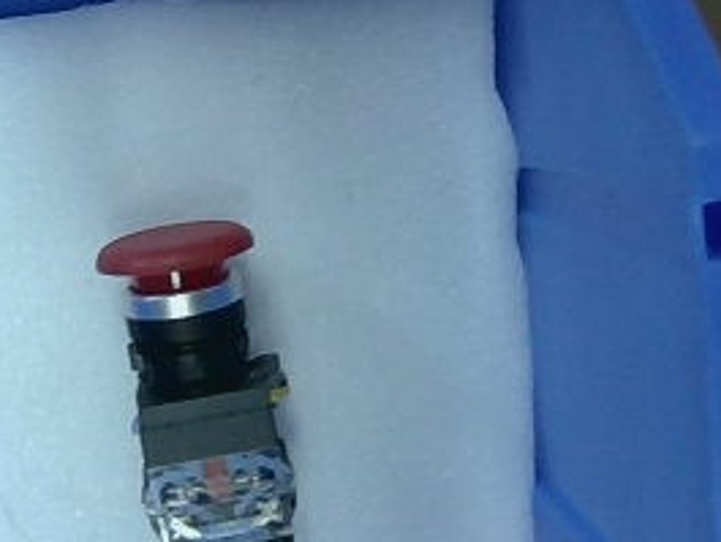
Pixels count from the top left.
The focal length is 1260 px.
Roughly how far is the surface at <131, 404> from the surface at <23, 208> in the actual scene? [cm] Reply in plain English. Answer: Roughly 5.8 centimeters in a straight line.
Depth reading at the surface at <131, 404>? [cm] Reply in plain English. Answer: 32.4 centimeters.
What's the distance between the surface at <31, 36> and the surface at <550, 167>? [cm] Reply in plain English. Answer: 13.0 centimeters
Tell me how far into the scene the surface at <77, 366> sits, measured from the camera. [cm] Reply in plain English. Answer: Maybe 32.1 centimeters.
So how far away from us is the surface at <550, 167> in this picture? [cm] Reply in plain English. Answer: 29.8 centimeters, roughly.
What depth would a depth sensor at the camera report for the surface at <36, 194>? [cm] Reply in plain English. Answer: 31.4 centimeters, roughly.
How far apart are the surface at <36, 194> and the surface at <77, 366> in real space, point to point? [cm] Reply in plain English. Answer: Somewhere around 4.6 centimeters.
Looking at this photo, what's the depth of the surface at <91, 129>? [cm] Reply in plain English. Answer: Roughly 31.4 centimeters from the viewpoint.
